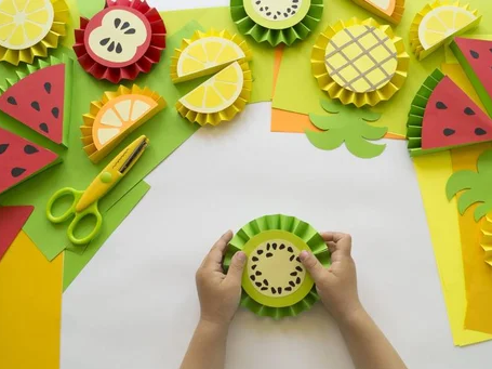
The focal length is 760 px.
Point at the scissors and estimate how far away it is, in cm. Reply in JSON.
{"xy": [95, 192], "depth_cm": 92.9}
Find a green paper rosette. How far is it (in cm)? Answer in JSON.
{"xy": [277, 265], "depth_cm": 90.0}
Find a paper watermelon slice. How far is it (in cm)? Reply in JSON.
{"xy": [447, 118], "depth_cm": 94.2}
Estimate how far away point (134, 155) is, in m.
0.941
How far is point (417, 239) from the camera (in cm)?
93.2
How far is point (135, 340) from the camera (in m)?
0.915
